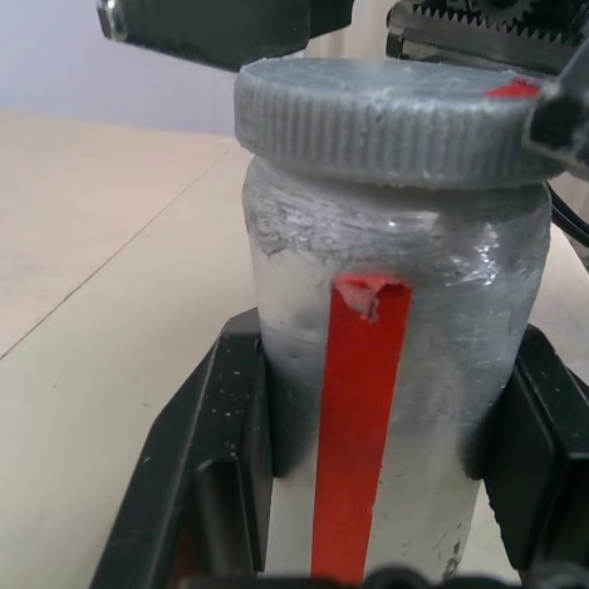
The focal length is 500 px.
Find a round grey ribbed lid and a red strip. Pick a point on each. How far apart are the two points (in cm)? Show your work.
Round grey ribbed lid: at (455, 129), depth ≈ 5.1 cm
Red strip: at (368, 303), depth ≈ 5.7 cm
Difference in the image plane ≈ 2.0 cm
Depth difference = 5.7 - 5.1 = 0.6 cm
Total distance = √(difference in the image plane² + depth difference²) = √(2.0² + 0.6²) = 2.1 cm
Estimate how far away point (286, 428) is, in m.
0.074
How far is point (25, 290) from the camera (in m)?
0.316
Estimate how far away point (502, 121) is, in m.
0.052
